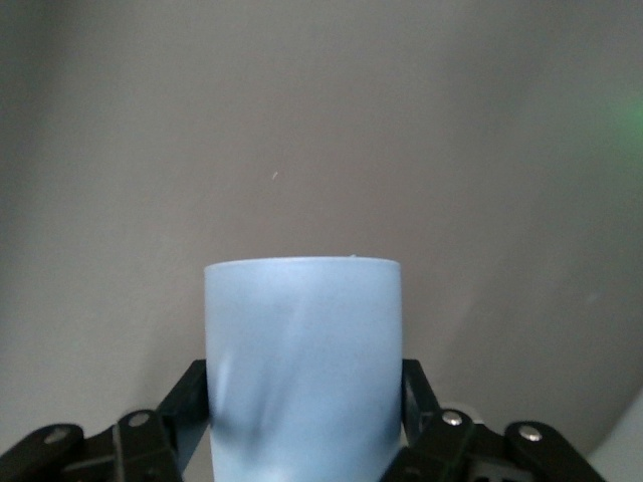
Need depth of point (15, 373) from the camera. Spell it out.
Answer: Sixty centimetres
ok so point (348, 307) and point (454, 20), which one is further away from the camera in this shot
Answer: Point (454, 20)
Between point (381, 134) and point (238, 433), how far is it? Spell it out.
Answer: Forty-six centimetres
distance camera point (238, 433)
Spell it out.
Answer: Twelve centimetres
